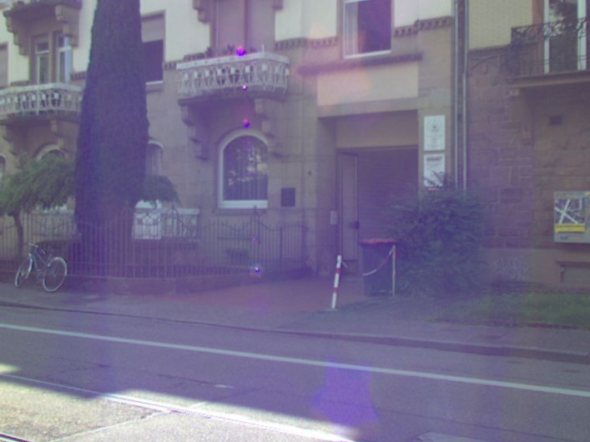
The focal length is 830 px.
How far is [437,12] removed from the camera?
61.5 feet

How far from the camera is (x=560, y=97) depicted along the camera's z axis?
57.4 ft

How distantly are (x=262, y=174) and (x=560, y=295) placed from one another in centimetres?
935

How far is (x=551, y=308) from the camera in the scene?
12.9m

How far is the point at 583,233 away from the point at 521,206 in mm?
1515

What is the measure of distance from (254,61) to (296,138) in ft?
6.97

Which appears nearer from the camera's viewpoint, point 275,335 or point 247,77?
point 275,335

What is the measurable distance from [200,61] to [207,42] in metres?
1.63

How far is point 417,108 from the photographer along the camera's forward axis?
18992 mm

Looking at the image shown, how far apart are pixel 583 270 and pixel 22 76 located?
18.5 m

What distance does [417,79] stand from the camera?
749 inches

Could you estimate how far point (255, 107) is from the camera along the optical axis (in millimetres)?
20381

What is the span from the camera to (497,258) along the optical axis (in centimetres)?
1814

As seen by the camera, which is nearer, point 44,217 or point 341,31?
point 341,31

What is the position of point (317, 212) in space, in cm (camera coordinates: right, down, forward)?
(52, -21, 2052)

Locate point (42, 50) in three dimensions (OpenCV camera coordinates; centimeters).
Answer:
(-851, -558, 2740)

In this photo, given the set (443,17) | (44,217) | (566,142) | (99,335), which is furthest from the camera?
(44,217)

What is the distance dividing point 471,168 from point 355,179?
406 centimetres

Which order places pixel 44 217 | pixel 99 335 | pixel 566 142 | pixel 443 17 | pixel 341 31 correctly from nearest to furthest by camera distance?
pixel 99 335, pixel 566 142, pixel 443 17, pixel 341 31, pixel 44 217

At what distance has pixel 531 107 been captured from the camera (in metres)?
17.7

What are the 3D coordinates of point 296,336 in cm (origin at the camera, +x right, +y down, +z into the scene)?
(0, 160, 1203)

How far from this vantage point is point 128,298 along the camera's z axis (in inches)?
630
